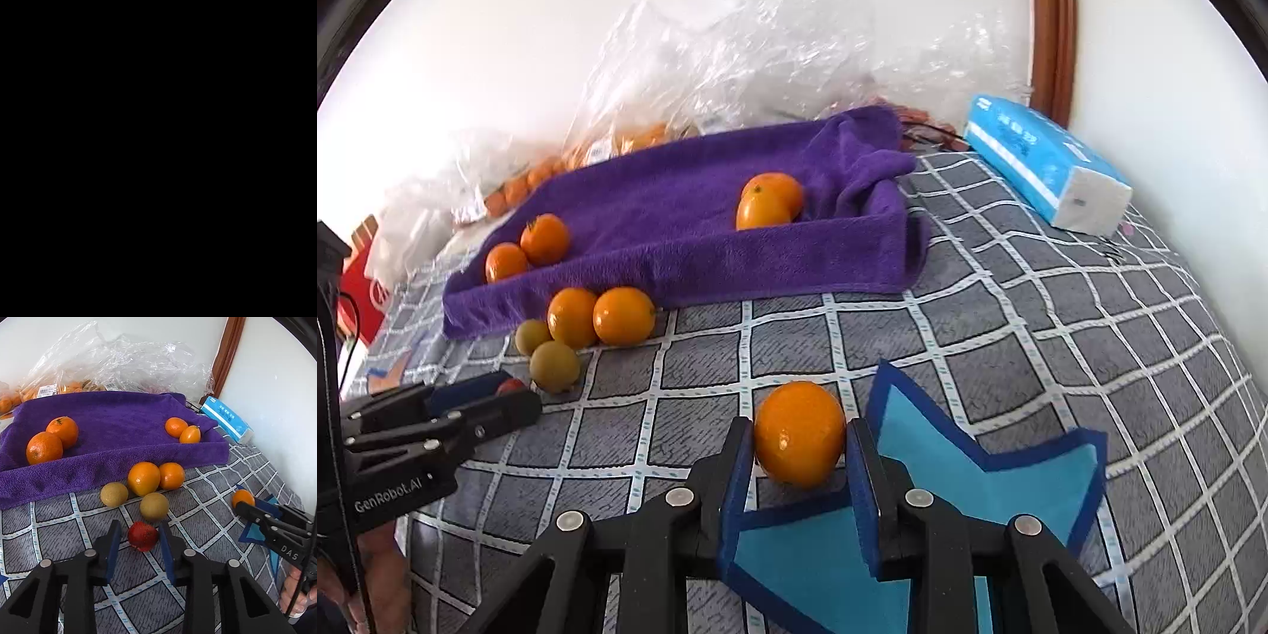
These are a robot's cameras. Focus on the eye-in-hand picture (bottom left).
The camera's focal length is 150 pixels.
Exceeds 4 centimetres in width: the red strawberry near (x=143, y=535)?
No.

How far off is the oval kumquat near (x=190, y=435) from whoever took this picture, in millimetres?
Roughly 206 millimetres.

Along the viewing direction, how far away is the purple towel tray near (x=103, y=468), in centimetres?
I'd estimate 13.5 centimetres.

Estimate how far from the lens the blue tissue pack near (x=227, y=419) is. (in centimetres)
Somewhere near 32.4 centimetres.

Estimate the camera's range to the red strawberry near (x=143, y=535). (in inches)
I'd estimate 4.2 inches.

